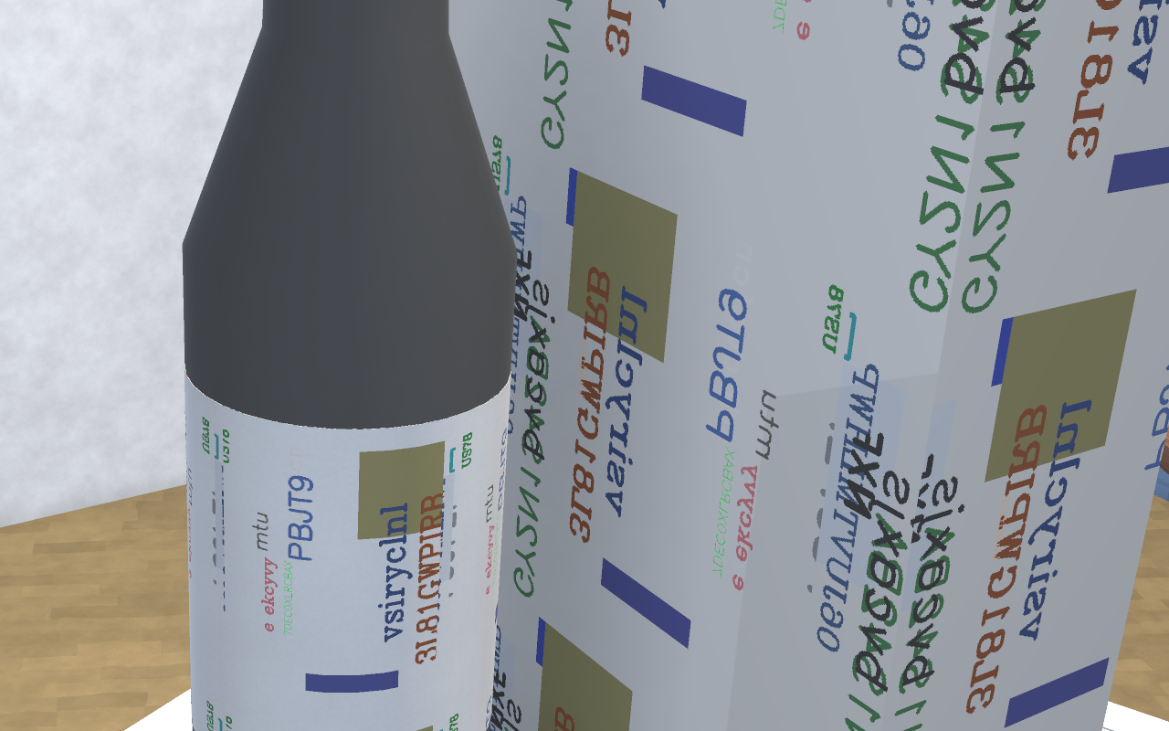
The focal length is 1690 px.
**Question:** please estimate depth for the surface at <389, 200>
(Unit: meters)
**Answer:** Approx. 0.279m

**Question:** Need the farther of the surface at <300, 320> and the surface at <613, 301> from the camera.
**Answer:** The surface at <613, 301>

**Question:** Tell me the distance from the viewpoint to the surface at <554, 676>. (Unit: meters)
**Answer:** Approx. 0.365m

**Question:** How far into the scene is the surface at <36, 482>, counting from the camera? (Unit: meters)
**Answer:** Approx. 3.301m

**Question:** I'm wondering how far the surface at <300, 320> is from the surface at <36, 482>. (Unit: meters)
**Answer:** Approx. 3.200m

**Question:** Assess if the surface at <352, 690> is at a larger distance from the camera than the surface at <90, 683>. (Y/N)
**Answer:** N

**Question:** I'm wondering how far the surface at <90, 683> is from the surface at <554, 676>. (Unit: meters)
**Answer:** Approx. 2.625m

